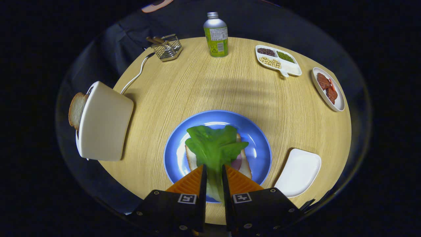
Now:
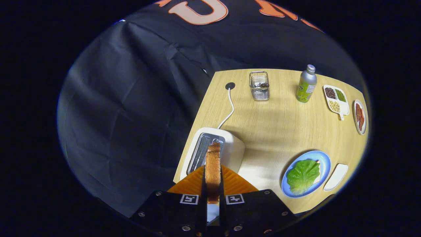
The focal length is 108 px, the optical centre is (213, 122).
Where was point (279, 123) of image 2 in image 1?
[175, 79]
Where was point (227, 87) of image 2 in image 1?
[146, 57]
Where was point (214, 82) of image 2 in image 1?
[141, 56]
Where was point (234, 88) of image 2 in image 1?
[151, 56]
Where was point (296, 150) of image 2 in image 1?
[193, 112]
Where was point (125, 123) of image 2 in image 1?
out of view
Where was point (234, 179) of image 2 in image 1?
on the gripper
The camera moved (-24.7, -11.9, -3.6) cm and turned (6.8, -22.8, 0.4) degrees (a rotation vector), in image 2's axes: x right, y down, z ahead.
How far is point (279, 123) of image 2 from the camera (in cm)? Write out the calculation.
In image 1: (175, 79)
Lens distortion: too large to triangulate
Depth by eye ≈ 36.8 cm
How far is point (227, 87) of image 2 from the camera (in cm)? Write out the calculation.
In image 1: (146, 57)
Lens distortion: too large to triangulate
Depth by eye ≈ 57.4 cm
